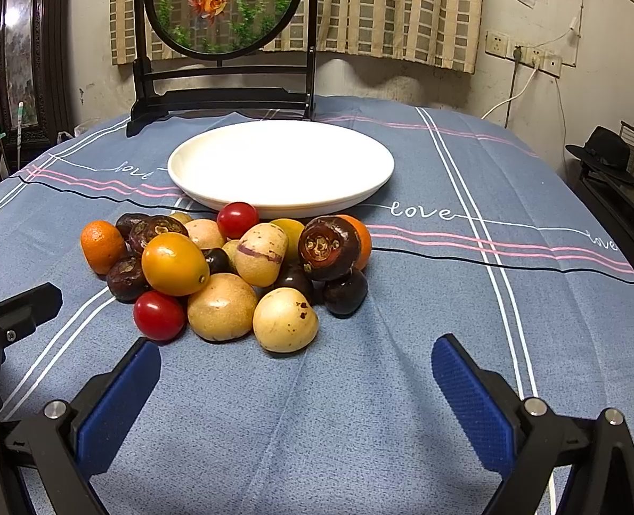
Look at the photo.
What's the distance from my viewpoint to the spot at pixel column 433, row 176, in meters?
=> ~0.381 m
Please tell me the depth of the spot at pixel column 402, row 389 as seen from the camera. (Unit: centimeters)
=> ~16.8 cm
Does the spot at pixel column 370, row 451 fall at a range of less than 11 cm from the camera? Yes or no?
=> No
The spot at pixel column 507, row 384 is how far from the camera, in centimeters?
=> ~7.5 cm
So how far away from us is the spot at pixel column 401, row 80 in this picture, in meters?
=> ~1.043 m
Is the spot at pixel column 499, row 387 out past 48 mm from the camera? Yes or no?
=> Yes
